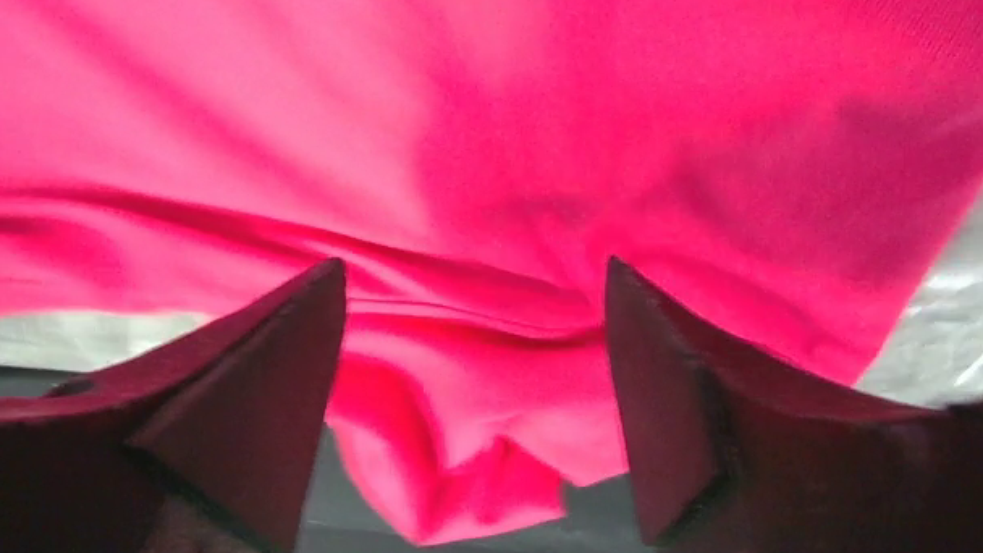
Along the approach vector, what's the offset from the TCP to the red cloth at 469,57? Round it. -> roughly 0.05 m
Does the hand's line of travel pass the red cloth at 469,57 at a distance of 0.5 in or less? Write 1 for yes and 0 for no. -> 0
